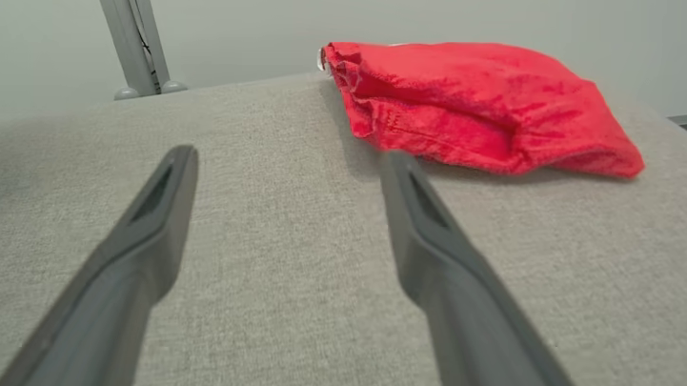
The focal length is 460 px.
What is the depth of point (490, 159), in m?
0.248
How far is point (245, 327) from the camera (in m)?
0.190
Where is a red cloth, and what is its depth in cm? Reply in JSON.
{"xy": [480, 106], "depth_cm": 25.4}
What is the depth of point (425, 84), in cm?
25.7
